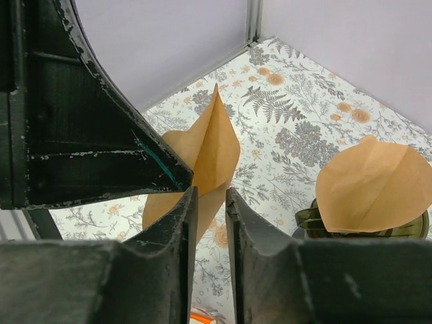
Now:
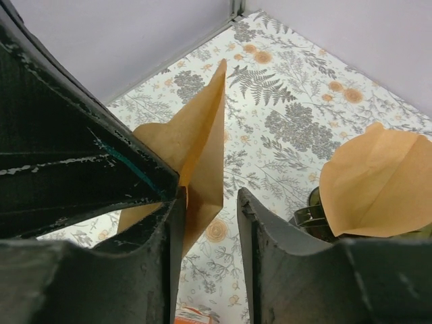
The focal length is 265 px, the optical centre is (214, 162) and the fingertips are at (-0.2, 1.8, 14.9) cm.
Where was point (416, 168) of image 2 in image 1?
[406, 176]
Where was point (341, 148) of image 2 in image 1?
[336, 157]
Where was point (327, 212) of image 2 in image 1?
[322, 211]
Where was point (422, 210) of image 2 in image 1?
[410, 213]
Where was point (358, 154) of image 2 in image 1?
[353, 163]
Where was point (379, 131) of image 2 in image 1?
[372, 143]
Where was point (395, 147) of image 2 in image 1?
[388, 157]
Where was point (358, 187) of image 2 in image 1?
[354, 193]
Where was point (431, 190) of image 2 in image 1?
[419, 194]
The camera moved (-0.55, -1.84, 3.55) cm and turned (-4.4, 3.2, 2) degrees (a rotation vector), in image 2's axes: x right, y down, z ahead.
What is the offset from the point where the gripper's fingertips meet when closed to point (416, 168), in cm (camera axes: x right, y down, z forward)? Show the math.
Match in image 1: (406, 176)
Lens distortion: small
Corrected for the turn = (406, 176) rotated by (4.4, -3.2, -2) degrees = (384, 149)
Parallax in x = 384 - 416 = -32 px
Pixels from centre = 384 - 214 = 170 px
Depth = (focal length * move right - pixels from centre * move ahead) / parallax = (265 * (-0.55) - 170 * 3.55) / (-32) = (-145.75 - 603.5) / (-32) = -749.25 / (-32) = 23.4 cm
Right of the camera ≈ 18.0 cm
Down from the camera ≈ 0.5 cm
From the fingertips = (right, down, depth) - fingertips = (18.0, 0.5, 23.4) - (-0.2, 1.8, 14.9) = (18.2, -1.3, 8.5) cm
Between the fingers? no
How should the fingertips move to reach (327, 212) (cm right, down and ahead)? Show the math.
Match in image 1: (322, 211)
Lens distortion: small
Corrected for the turn = (322, 211) rotated by (4.4, -3.2, -2) degrees = (305, 186)
Parallax in y = 186 - 212 = -26 px
Pixels from centre = 186 - 162 = 24 px
Depth = (focal length * move down - pixels from centre * move ahead) / parallax = (265 * (-1.84) - 24 * 3.55) / (-26) = (-487.6 - 85.2) / (-26) = -572.8 / (-26) = 22.0 cm
Right of the camera = (x - centre x) * depth / focal length = (327 - 214) * 22.0 / 265 = 9.4 cm
Down from the camera = (y - centre y) * depth / focal length = (212 - 162) * 22.0 / 265 = 4.2 cm
From the fingertips = (right, down, depth) - fingertips = (9.4, 4.2, 22.0) - (-0.2, 1.8, 14.9) = (9.6, 2.4, 7.1) cm
Between the fingers? no
